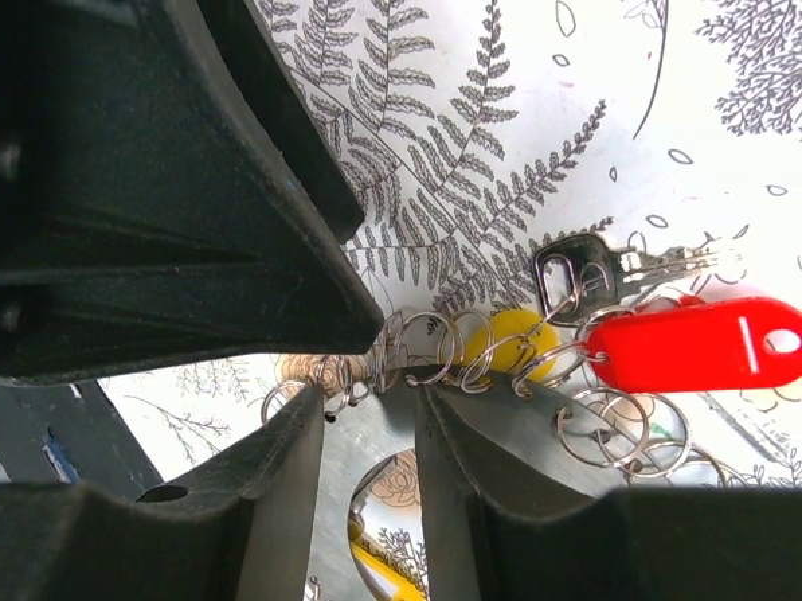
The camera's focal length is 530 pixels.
Someone told to hand over the left one of the red-headed key located at (696, 348) and the yellow key located at (513, 322), as seen in this photo, gives the red-headed key located at (696, 348). Was that wrong? -> yes
Placing cropped thumbnails of the red-headed key located at (696, 348) and the yellow key located at (513, 322) side by side in their original left-to-right order, which would be at the right end, the red-headed key located at (696, 348) or the yellow key located at (513, 322)? -> the red-headed key
